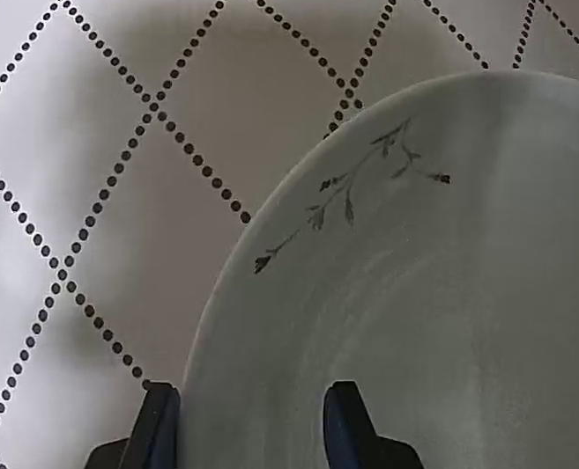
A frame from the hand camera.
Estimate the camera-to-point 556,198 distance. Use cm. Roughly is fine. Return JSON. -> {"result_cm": 16}
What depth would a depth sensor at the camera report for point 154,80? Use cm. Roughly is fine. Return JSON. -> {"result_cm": 18}
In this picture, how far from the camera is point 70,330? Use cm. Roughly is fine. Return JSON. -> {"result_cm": 16}
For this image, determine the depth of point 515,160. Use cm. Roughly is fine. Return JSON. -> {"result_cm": 15}
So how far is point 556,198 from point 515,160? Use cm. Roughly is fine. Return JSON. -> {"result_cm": 2}
